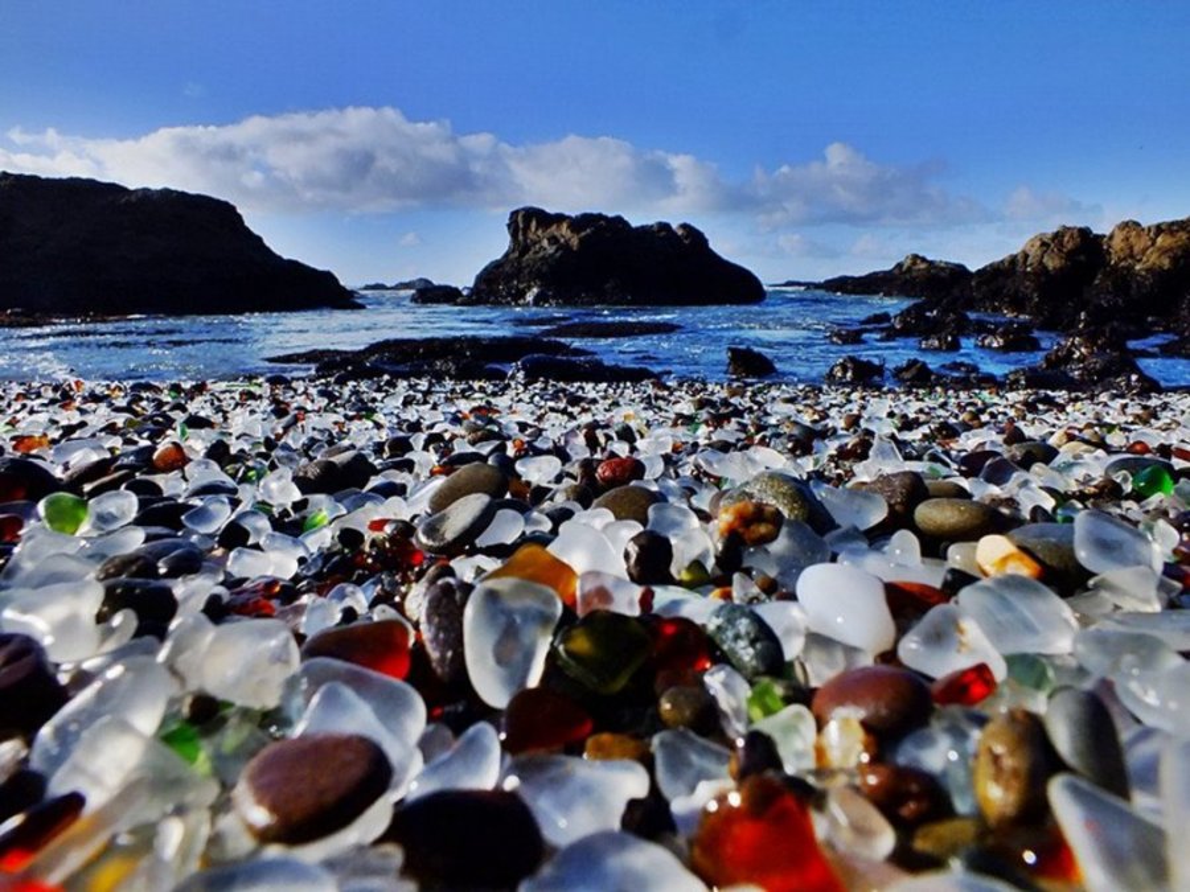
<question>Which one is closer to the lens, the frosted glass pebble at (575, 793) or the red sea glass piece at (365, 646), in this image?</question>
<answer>The frosted glass pebble is in front.</answer>
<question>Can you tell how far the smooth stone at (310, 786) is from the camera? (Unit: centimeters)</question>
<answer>11 cm from the camera.</answer>
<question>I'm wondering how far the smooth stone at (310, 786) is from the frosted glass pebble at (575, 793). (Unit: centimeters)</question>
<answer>Roughly 3 cm.</answer>
